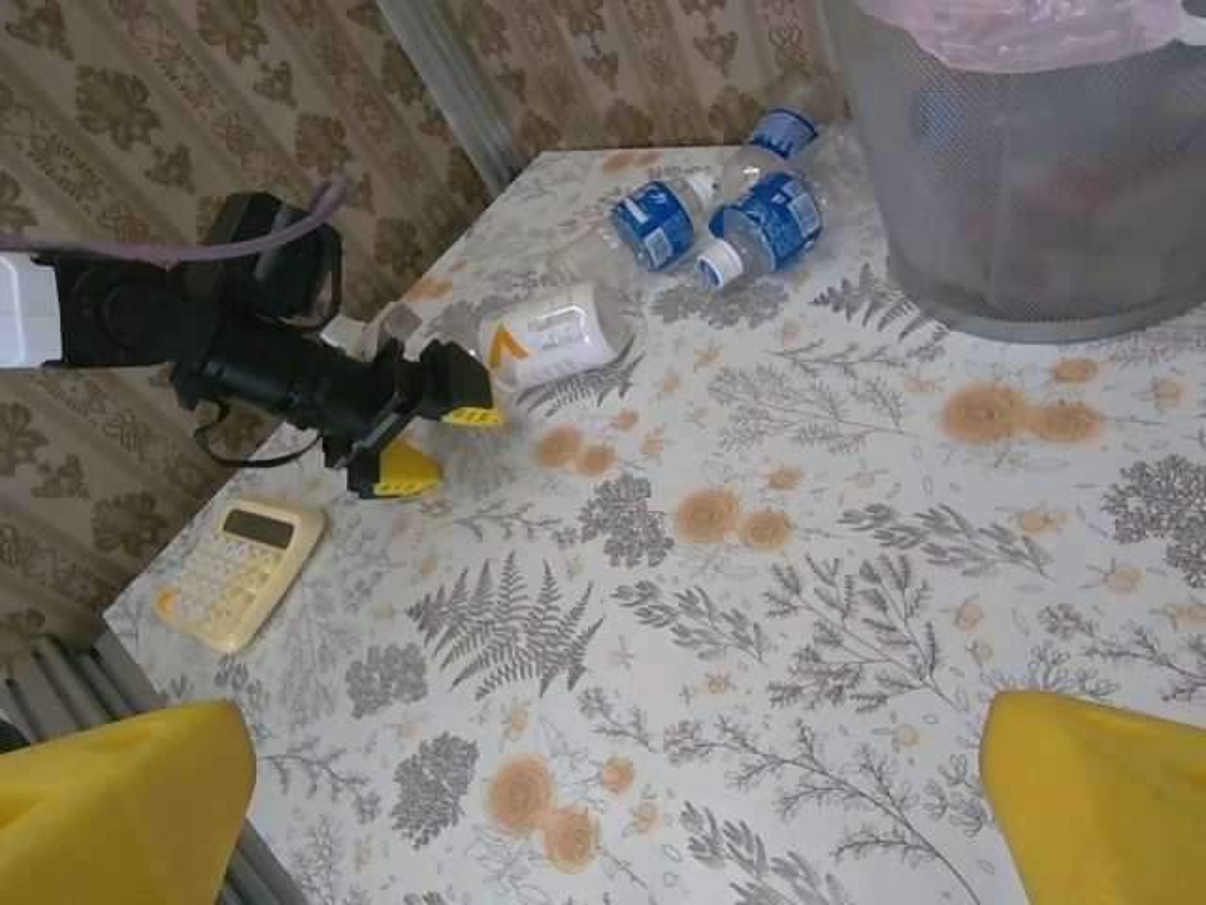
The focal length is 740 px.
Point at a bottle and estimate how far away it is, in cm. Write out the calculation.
Pixel: (651, 227)
Edge pixels: (618, 204), (661, 269)
Apparent span = √((661 − 618)² + (269 − 204)²) = 78 px
True span ≈ 6.5 cm
Distance = focal length × true span / apparent span = 740 × 6.5 / 78 = 61.7 cm
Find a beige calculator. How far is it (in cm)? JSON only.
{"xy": [245, 564], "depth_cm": 59.5}
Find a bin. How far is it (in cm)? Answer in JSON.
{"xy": [1041, 197], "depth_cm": 36.4}
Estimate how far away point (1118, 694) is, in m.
0.313
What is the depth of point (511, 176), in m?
0.958
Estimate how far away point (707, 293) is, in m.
0.604
